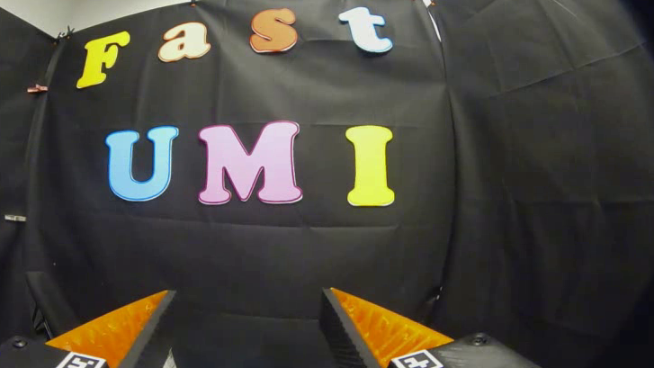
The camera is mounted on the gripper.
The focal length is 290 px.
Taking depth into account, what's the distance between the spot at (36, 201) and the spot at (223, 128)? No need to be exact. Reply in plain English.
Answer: Roughly 101 centimeters in a straight line.
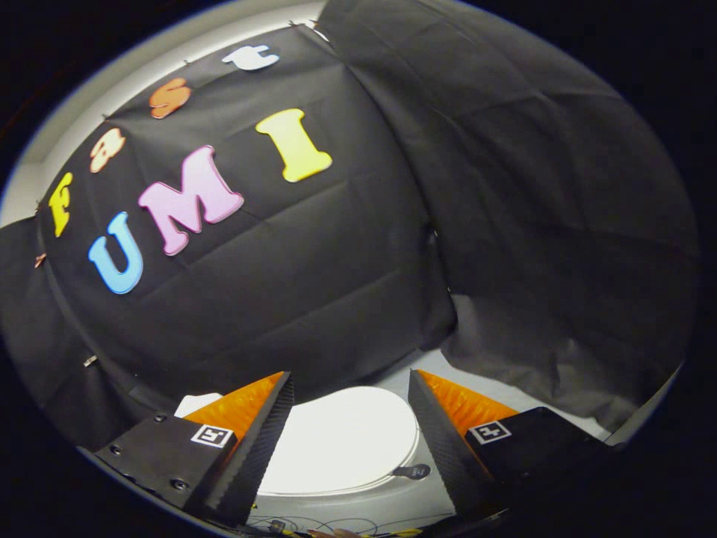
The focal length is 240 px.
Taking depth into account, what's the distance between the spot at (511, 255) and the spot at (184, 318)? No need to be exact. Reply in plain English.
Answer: Roughly 118 centimeters in a straight line.
